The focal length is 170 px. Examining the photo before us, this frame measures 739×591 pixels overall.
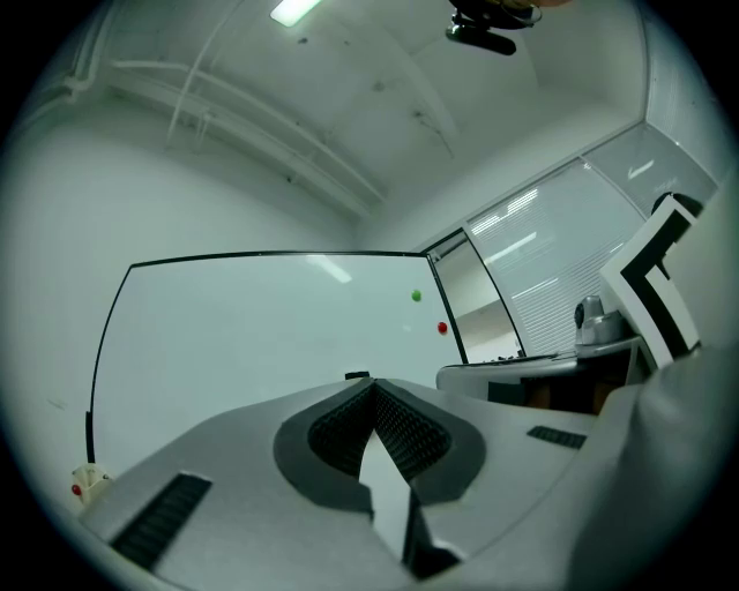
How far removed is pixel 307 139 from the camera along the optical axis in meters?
1.42

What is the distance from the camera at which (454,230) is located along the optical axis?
56.77 inches

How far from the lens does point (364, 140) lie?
169.6cm

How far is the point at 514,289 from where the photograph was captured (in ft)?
3.35

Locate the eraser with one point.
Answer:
(357, 375)

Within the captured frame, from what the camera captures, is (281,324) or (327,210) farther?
(327,210)

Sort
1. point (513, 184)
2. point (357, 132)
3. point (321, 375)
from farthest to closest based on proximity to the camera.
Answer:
point (357, 132) > point (513, 184) > point (321, 375)

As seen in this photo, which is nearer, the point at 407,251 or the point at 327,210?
the point at 407,251

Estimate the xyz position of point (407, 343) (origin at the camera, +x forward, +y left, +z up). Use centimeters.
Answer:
(41.8, -8.9, -12.4)

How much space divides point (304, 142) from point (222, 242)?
1478 millimetres

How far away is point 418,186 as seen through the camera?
6.272 feet

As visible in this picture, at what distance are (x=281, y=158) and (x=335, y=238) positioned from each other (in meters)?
1.14

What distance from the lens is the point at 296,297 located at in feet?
1.41

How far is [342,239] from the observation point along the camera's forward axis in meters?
2.31

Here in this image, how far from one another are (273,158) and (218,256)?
80.39 inches

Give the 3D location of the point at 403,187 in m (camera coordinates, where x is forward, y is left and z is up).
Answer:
(2.084, -0.432, 1.409)

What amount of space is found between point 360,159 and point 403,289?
2226 millimetres

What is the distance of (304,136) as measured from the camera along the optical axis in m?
1.39
